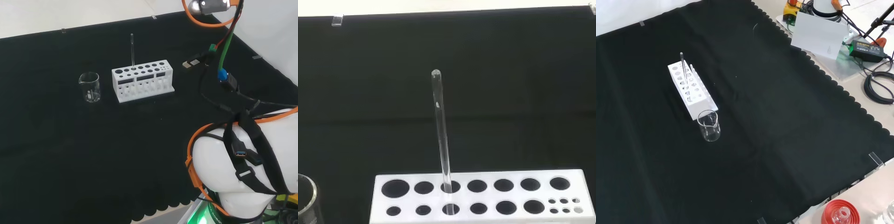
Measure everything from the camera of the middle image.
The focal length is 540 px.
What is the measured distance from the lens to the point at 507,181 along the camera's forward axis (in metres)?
0.583

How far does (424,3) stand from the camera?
8.418 feet

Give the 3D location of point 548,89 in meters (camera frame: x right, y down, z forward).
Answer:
(0.162, -0.035, 0.861)

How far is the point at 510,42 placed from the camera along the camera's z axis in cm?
97.9

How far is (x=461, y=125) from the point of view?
0.797 meters

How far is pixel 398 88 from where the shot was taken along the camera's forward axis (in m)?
0.876

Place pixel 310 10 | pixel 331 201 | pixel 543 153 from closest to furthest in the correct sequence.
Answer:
1. pixel 331 201
2. pixel 543 153
3. pixel 310 10

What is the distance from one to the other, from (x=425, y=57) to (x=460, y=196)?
434 millimetres

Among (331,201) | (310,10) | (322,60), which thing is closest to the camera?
(331,201)

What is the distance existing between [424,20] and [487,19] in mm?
121

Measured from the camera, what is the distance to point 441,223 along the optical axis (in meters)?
0.534

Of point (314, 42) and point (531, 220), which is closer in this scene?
point (531, 220)

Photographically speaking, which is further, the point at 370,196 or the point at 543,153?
the point at 543,153

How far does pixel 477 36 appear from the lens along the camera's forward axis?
3.288 feet

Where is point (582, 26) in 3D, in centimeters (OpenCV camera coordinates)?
(25.3, -16.0, 102.1)

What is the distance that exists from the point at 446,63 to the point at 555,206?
17.30 inches

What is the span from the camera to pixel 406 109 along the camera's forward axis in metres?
0.832

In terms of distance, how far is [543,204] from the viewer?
546mm

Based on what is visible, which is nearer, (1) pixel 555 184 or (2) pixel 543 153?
(1) pixel 555 184

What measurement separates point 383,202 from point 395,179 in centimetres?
3.6

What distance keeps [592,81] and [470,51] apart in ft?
0.717

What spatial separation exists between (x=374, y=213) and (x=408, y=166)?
0.611ft

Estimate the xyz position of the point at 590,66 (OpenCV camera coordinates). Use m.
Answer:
(0.239, -0.075, 0.909)
